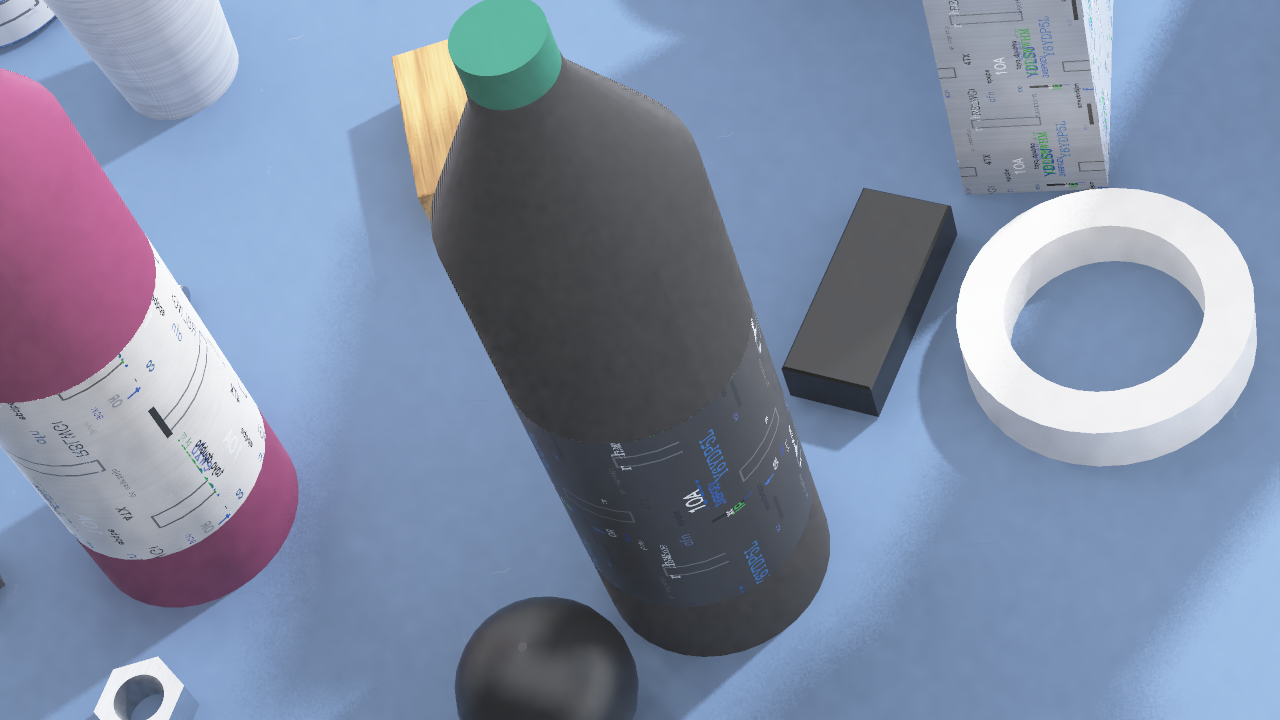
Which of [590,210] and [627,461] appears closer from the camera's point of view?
[590,210]

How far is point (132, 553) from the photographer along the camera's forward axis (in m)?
1.036

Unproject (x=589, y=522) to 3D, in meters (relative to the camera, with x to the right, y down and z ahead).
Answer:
(-0.018, 0.057, 0.940)

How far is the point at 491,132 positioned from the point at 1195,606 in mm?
341

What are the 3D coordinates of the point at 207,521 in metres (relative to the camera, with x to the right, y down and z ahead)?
(-0.166, 0.062, 1.032)

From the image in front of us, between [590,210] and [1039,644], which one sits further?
[1039,644]

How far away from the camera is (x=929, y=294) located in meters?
1.067

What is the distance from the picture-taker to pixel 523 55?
0.770 metres

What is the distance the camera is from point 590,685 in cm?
94.6

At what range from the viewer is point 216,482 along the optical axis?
102.4 cm

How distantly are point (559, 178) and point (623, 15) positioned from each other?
40.7cm

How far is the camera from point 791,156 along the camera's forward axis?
112.5 centimetres

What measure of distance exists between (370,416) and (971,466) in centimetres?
25.0

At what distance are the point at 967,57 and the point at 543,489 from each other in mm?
236

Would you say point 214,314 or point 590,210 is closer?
point 590,210

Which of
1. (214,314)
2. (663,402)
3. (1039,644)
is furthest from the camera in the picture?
(214,314)

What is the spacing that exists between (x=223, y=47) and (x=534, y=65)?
467 millimetres

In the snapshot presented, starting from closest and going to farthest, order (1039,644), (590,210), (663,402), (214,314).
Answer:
(590,210), (663,402), (1039,644), (214,314)

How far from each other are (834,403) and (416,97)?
0.782 feet

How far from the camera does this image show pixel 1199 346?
3.285 feet

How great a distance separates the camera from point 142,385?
0.965 m

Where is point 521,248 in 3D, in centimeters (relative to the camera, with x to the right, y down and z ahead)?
(-3.6, -3.4, 80.8)

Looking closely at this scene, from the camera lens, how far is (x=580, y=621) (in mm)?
958
